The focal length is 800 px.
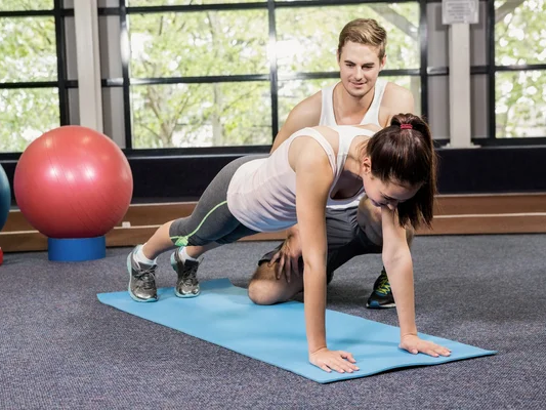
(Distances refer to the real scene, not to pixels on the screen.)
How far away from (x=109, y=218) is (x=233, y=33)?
3362 mm

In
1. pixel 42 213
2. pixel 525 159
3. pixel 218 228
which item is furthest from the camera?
pixel 525 159

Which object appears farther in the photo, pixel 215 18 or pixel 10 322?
pixel 215 18

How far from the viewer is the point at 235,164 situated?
2782mm

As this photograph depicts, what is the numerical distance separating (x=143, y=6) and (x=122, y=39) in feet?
1.17

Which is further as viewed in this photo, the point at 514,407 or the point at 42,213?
the point at 42,213

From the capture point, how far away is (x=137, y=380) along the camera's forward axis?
2147mm

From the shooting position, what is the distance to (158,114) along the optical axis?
7388 millimetres

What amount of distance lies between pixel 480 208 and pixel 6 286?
352 centimetres

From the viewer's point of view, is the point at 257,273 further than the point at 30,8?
No

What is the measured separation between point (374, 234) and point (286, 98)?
4.48 m

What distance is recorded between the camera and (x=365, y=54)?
2.79m

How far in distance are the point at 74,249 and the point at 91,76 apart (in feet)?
9.63

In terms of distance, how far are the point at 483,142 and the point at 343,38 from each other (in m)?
4.61

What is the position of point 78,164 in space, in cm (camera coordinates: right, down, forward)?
(-104, -22, 424)

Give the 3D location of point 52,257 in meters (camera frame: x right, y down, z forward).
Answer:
(-1.26, 0.30, 4.53)

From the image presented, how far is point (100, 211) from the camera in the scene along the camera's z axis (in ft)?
14.2

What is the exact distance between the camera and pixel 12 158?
7360 mm

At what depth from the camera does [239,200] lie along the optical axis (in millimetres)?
2626

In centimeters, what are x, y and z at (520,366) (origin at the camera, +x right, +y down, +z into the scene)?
(68, 44, 219)

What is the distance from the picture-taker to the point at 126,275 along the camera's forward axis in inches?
156

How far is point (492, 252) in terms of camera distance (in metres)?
4.41

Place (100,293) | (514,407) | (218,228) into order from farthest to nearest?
(100,293)
(218,228)
(514,407)
